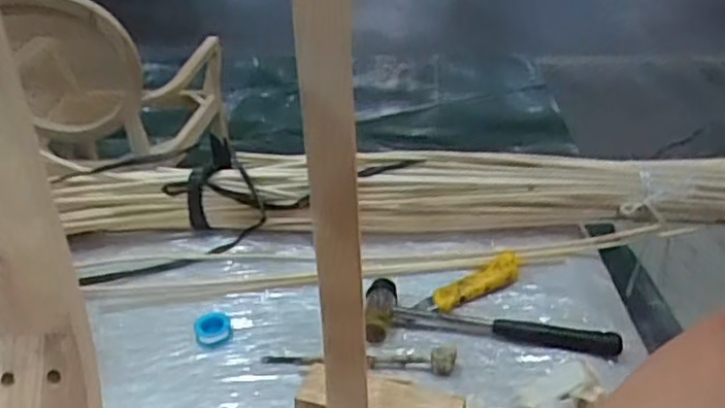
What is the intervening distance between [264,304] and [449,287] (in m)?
0.224

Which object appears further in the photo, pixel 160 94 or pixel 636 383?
pixel 160 94

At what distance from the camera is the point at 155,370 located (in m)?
0.778

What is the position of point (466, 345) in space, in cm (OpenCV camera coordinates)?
(11.6, 15.8, 79.5)

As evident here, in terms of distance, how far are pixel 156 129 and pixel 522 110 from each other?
56.41 inches

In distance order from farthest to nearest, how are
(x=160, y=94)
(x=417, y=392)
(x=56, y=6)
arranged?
(x=160, y=94) → (x=56, y=6) → (x=417, y=392)

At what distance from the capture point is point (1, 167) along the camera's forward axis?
1.340ft

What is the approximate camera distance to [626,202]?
0.943 m

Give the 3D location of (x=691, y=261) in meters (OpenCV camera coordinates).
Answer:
(0.894, 0.155, 1.955)

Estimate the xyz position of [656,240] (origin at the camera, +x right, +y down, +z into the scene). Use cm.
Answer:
(39.9, 5.0, 97.4)

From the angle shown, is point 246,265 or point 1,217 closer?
point 1,217

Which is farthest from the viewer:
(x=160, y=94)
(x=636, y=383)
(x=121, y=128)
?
(x=121, y=128)

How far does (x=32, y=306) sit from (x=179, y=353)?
358 millimetres

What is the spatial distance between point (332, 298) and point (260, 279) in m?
0.429

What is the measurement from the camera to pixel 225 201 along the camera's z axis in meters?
0.953

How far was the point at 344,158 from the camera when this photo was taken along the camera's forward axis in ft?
1.378

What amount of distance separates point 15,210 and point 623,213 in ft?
2.496

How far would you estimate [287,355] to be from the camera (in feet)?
2.590

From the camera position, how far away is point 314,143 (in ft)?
1.353

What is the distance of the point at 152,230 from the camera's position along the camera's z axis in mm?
985

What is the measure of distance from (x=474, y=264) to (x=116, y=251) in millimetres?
478

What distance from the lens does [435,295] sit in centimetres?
84.7

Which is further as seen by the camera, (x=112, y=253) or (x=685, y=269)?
(x=685, y=269)
